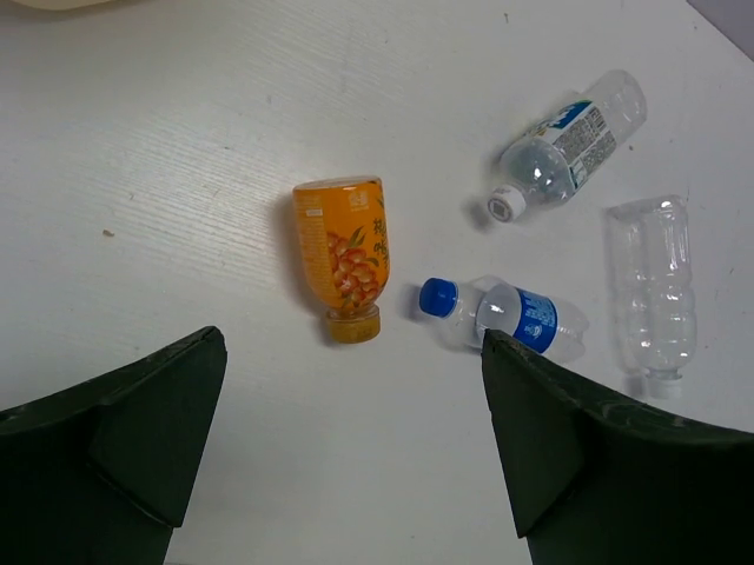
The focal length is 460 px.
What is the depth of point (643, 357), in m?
0.503
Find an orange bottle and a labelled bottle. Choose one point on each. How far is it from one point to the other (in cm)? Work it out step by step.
Orange bottle: at (342, 224), depth ≈ 30.6 cm
Labelled bottle: at (543, 170), depth ≈ 39.1 cm
Offset in the image plane ≈ 17.6 cm
Depth offset = 39.1 - 30.6 = 8.5 cm
Distance = √(offset in the image plane² + depth offset²) = √(17.6² + 8.5²) = 19.5 cm
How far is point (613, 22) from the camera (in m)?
0.507
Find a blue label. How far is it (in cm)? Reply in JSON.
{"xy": [537, 324], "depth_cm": 37.9}
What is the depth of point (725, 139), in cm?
58.9
